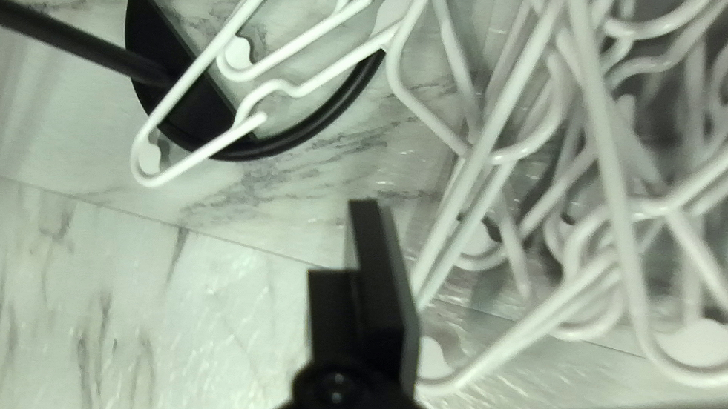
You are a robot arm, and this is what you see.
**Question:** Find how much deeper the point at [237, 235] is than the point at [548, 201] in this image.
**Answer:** 0.068 metres

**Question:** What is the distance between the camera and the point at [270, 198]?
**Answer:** 0.371 metres

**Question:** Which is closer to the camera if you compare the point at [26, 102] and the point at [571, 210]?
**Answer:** the point at [571, 210]

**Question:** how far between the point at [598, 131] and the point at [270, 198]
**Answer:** 0.152 metres

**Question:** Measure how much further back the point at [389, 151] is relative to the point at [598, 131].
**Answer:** 0.069 metres

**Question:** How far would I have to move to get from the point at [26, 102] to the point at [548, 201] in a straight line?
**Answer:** 0.308 metres

